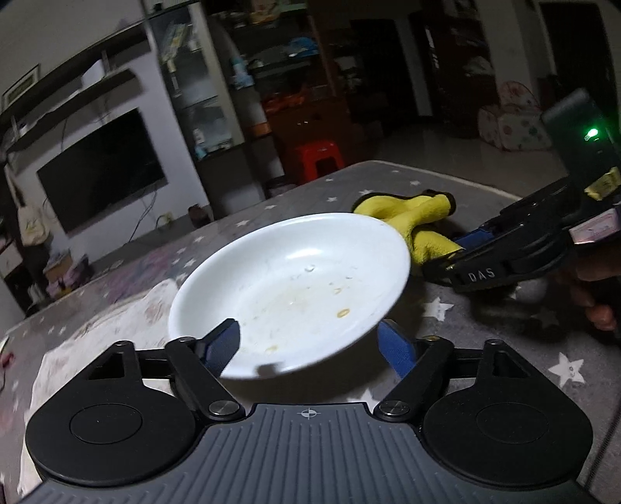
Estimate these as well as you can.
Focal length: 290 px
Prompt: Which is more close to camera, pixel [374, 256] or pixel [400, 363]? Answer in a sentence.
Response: Of pixel [374, 256] and pixel [400, 363], nearest the camera position is pixel [400, 363].

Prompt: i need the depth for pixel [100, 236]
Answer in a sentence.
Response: Relative to the camera, pixel [100, 236] sits at a depth of 79.8 inches.

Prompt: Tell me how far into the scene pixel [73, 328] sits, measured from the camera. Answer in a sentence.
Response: Along the camera's viewing axis, pixel [73, 328] is 14.6 inches out.

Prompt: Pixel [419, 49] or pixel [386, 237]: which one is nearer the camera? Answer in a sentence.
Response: Of pixel [419, 49] and pixel [386, 237], the one in front from the camera's view is pixel [386, 237].

